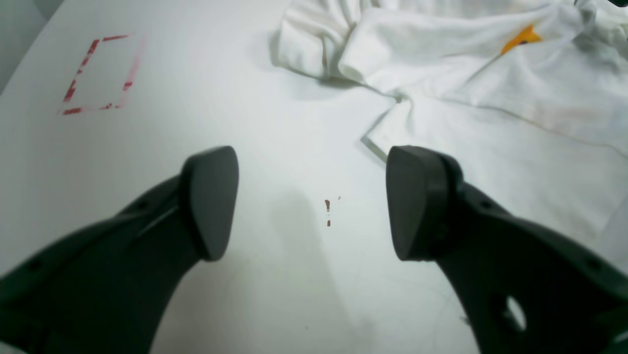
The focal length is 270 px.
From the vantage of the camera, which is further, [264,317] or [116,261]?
[264,317]

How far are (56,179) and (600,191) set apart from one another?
0.486 meters

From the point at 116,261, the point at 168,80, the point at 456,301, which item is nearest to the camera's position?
the point at 116,261

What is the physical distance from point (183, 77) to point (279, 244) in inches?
9.99

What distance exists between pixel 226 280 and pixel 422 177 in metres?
0.175

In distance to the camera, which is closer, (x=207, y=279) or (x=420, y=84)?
(x=207, y=279)

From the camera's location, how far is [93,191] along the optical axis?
0.255 m

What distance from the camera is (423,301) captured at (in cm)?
17.5

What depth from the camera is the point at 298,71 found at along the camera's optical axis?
31.1 centimetres

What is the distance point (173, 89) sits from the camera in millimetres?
319

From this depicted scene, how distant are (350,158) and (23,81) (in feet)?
1.597

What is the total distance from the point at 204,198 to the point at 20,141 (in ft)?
1.268

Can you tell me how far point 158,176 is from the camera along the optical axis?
0.255 meters

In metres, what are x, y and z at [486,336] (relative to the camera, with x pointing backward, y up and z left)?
(-0.070, -0.042, -0.045)

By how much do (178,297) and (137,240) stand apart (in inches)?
6.34

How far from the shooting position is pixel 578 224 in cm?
18.6

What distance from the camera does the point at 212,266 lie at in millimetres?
206

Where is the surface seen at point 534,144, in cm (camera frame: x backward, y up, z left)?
(-22.3, 3.0, -18.1)

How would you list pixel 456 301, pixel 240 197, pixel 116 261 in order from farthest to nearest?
pixel 240 197
pixel 456 301
pixel 116 261

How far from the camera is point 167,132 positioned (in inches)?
11.19

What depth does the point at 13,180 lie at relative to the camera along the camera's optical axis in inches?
10.86

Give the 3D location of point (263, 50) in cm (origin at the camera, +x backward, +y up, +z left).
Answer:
(-33.9, 16.4, 7.1)
